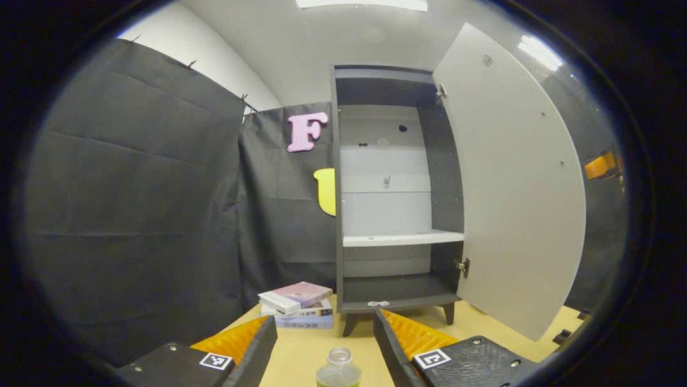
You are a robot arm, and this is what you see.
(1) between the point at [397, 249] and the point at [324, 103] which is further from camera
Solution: the point at [324, 103]
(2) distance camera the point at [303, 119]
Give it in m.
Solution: 1.32 metres
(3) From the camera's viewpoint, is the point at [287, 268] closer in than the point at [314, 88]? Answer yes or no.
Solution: yes
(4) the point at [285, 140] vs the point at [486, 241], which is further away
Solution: the point at [285, 140]
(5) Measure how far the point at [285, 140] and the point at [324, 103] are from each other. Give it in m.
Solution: 0.43 metres
